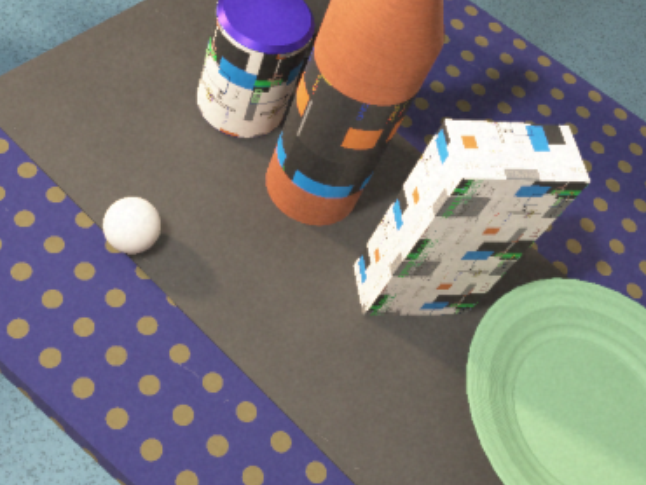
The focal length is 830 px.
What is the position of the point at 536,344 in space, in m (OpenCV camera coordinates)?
(0.161, 0.076, 0.640)

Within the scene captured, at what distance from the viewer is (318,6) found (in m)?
0.642

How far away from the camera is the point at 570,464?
0.599 metres

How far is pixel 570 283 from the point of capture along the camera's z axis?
2.156ft

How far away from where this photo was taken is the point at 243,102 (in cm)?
62.6

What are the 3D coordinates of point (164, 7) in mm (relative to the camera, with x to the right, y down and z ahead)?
(-141, -210, 719)

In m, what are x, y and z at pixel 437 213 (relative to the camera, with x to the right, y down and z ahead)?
(0.068, -0.018, 0.497)

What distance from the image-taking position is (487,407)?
590mm

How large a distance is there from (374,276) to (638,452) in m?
0.229

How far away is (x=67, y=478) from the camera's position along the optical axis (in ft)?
4.340

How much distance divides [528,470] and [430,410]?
0.244 feet

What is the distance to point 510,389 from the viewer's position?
61.4cm

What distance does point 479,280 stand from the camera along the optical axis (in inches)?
23.22

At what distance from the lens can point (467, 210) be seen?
49.8 cm
